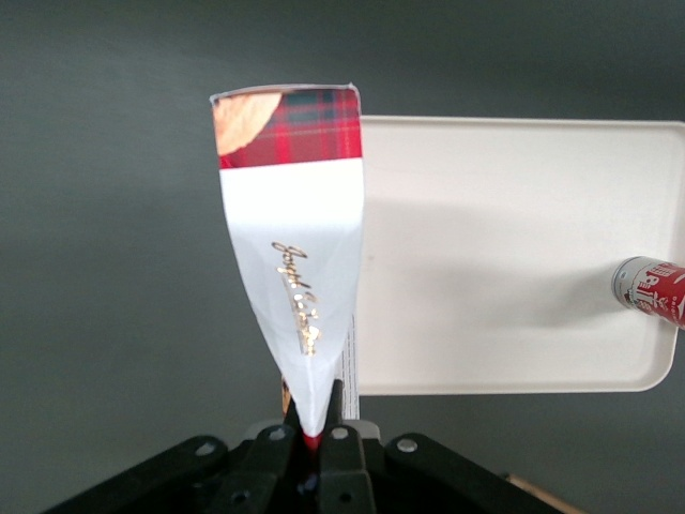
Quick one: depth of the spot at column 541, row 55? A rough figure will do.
About 37 cm.
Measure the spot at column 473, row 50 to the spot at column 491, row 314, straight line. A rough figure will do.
About 25 cm.
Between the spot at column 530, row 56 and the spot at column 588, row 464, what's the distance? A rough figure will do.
About 43 cm.
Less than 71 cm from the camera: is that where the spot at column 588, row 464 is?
Yes.
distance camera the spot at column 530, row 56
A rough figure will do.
About 37 cm.
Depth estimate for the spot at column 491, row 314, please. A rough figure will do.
About 41 cm.
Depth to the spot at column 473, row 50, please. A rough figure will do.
About 37 cm.
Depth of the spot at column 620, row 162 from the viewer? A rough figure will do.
About 39 cm.
